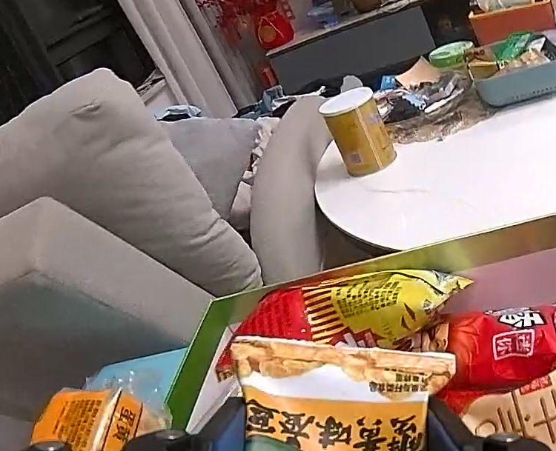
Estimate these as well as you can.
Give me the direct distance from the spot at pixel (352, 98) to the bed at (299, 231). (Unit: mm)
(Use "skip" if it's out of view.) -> skip
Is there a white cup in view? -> No.
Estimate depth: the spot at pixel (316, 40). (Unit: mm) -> 2161
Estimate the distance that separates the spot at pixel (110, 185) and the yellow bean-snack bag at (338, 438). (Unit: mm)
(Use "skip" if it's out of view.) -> 425
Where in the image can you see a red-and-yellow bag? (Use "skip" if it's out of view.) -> (366, 305)
